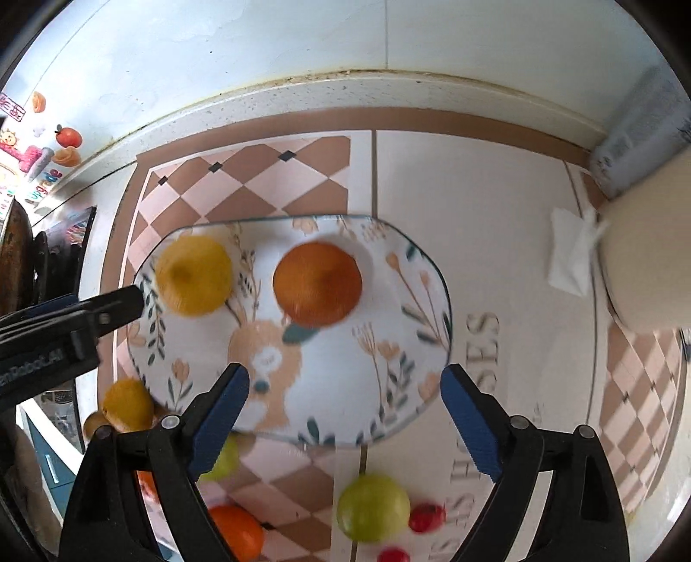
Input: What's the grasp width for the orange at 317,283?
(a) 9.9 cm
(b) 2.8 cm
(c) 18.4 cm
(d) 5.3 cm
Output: d
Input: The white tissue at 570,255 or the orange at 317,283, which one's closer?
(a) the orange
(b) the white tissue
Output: a
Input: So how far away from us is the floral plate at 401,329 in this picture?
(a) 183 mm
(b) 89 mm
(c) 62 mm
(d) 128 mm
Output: a
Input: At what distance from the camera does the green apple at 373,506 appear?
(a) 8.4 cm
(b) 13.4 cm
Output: b
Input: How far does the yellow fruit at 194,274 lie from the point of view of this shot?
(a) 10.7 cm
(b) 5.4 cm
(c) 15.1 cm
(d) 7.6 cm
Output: c
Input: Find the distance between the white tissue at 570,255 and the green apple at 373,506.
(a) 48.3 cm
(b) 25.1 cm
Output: b
